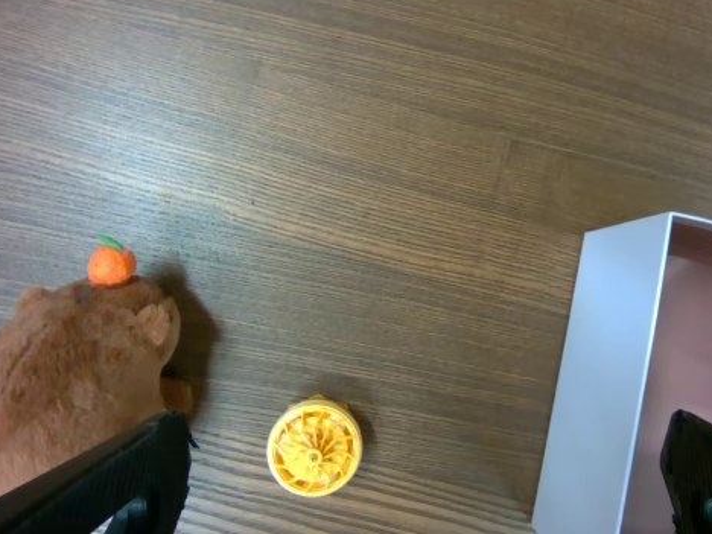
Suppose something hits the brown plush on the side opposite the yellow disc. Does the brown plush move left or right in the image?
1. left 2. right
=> 2
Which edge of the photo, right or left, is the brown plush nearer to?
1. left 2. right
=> 1
